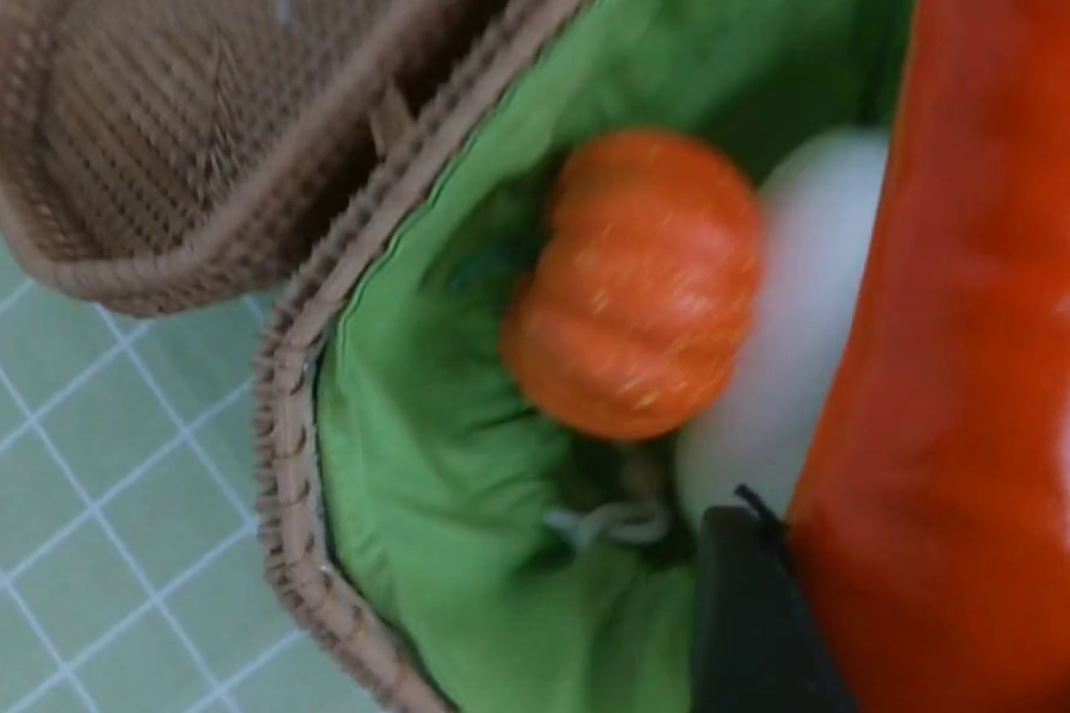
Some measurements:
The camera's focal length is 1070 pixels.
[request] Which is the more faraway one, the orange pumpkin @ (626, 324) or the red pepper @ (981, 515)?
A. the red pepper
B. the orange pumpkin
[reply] B
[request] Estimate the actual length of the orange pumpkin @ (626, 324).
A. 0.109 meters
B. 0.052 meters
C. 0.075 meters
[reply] C
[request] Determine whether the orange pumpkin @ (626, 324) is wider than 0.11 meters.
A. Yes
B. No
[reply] B
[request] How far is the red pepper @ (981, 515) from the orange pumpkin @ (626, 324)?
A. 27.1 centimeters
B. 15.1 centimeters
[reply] B
